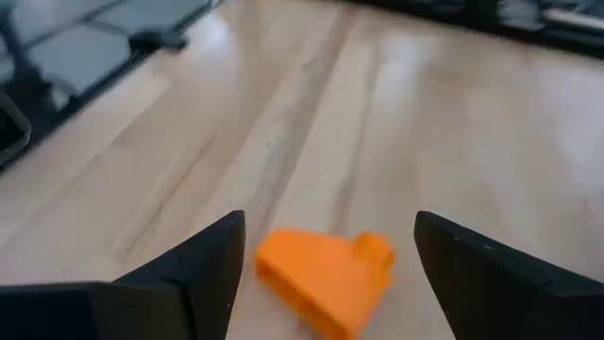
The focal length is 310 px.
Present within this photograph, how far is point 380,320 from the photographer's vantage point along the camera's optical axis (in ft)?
0.557

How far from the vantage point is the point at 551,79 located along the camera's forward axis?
15.07 inches

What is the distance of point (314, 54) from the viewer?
0.365 meters

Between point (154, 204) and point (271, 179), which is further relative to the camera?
point (271, 179)

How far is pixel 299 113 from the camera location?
0.937 ft

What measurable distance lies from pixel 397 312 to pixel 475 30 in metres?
0.453

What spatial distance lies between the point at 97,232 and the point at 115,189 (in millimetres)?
34

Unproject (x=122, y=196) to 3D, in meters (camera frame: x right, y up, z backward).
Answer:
(-0.123, -0.018, -0.205)

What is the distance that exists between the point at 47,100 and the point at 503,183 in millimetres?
384

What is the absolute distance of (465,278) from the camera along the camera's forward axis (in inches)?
3.10

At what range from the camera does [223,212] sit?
0.206 meters

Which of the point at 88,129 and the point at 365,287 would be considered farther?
the point at 88,129

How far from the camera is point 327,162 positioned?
247mm

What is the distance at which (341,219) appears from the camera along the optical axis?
0.212 metres

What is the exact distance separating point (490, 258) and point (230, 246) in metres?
0.066

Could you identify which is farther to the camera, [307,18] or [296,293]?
[307,18]

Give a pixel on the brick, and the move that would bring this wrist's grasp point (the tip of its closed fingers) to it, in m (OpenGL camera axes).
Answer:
[326, 277], offset (0.001, -0.036, -0.048)

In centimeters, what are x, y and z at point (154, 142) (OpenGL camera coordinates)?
(-11.9, 2.3, -24.3)
